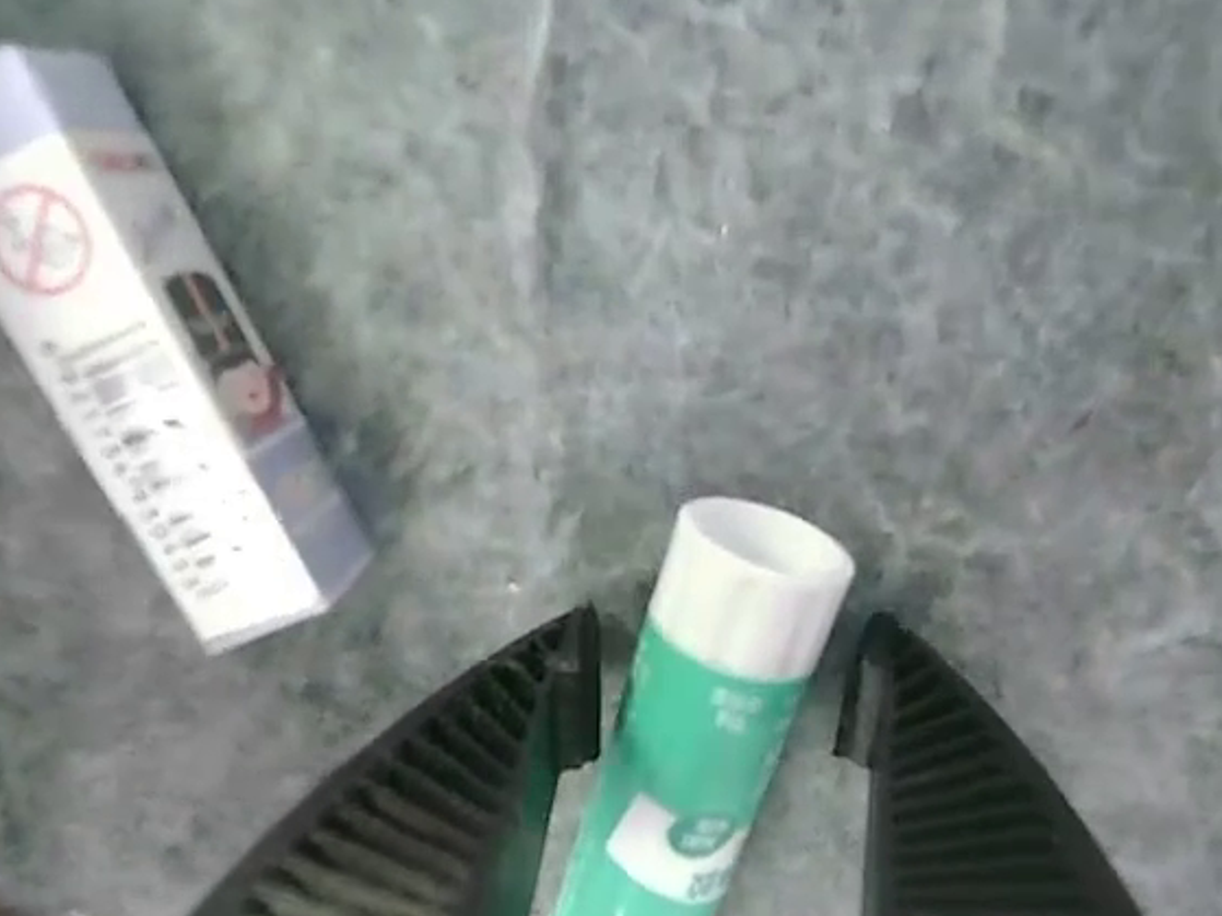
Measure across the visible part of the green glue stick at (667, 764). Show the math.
Actual size ≈ 2.0 cm
Edges: (607, 745), (763, 796)
Apparent size = sqrt((763 - 607)^2 + (796 - 745)^2) = 164 px
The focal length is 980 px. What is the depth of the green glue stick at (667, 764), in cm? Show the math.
Distance from the camera = focal length * actual size / apparent size = 980 * 2.0 / 164 = 12.0 cm
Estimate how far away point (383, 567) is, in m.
0.123
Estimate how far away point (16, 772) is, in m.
0.133
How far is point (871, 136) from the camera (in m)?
0.109
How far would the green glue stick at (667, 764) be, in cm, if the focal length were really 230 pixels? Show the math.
Distance from the camera = focal length * actual size / apparent size = 230 * 2.0 / 164 = 2.8 cm
